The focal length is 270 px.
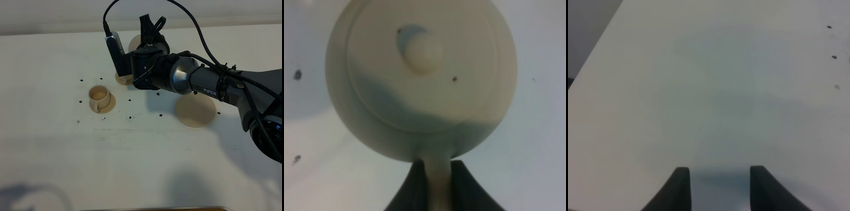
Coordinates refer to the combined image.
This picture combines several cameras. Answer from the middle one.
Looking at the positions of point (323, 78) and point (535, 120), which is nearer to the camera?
point (323, 78)

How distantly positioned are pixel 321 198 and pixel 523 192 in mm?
273

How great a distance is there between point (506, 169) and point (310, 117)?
0.262 m

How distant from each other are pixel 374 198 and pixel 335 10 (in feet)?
0.870

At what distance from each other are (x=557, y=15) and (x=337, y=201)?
0.312 metres

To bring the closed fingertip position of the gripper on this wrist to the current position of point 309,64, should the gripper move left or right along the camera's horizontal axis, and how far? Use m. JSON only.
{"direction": "left", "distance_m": 0.084}

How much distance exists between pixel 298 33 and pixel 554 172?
366mm

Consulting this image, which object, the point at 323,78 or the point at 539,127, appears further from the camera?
the point at 539,127

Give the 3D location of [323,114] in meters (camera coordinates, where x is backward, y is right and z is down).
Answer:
(-0.222, -0.084, 0.007)

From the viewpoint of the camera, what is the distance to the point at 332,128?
0.239 metres

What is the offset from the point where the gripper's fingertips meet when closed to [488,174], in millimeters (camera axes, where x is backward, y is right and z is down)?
(-238, 80, 61)

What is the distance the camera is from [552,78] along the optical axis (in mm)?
318

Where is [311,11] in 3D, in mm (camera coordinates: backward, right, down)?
(-176, -74, -61)

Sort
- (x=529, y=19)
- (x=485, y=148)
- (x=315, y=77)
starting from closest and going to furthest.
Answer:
(x=315, y=77) → (x=529, y=19) → (x=485, y=148)

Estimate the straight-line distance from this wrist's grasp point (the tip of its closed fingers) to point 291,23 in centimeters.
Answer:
12.7

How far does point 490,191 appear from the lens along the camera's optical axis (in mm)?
372

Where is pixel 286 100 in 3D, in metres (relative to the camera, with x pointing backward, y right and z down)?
(-0.188, -0.097, -0.004)

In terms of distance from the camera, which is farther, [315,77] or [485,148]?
[485,148]

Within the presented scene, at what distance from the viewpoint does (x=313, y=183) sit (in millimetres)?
251

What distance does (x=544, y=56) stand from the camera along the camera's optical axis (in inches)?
12.02

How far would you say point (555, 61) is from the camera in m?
0.310

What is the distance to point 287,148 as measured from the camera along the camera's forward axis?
8.20 inches

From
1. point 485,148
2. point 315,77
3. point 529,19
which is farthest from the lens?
point 485,148

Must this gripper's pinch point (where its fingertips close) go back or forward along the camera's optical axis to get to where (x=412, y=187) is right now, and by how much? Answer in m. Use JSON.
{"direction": "back", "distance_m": 0.028}

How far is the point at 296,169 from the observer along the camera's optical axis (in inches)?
8.89

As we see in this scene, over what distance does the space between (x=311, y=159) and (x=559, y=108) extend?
0.942 feet

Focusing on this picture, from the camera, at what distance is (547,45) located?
0.300m
